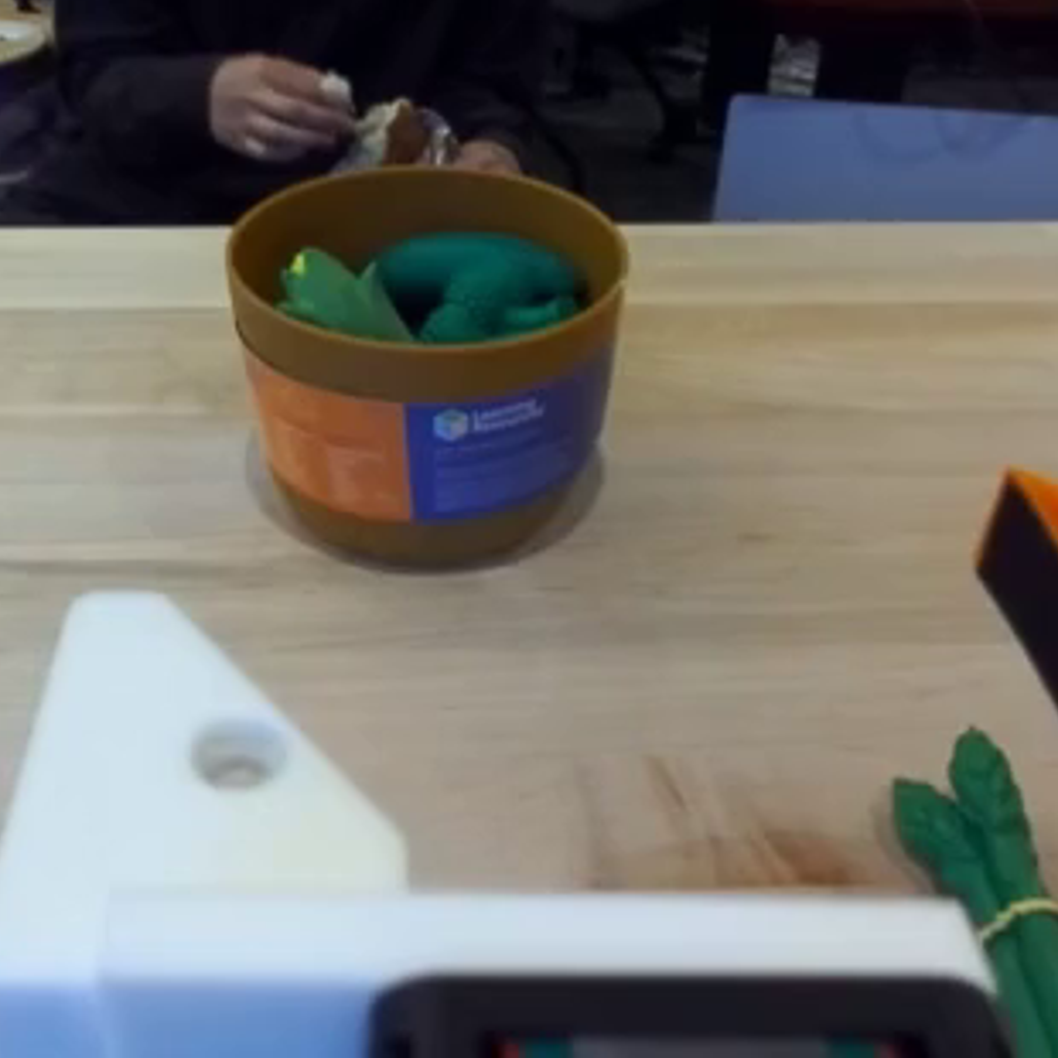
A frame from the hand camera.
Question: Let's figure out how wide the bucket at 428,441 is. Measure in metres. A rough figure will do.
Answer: 0.12

